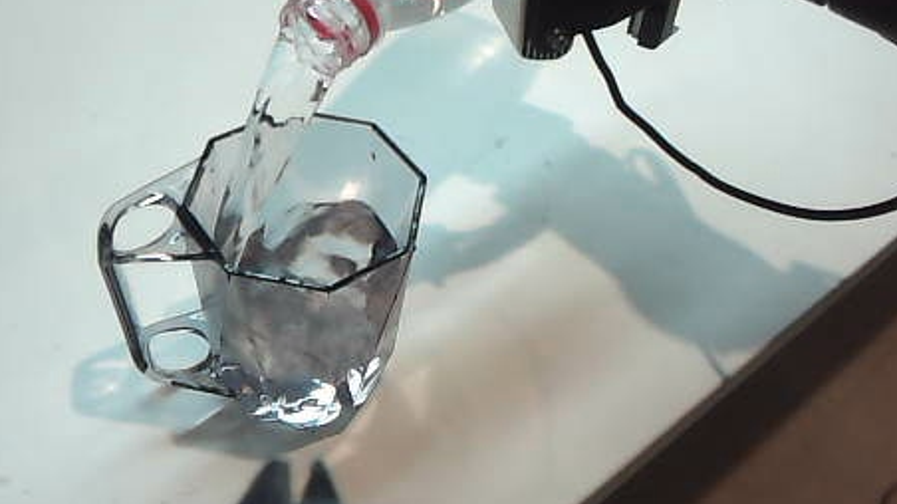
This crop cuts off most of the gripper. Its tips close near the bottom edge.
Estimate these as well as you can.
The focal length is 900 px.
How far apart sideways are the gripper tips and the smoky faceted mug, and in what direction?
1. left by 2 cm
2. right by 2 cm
1.
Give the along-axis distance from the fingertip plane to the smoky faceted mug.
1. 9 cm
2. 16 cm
2.
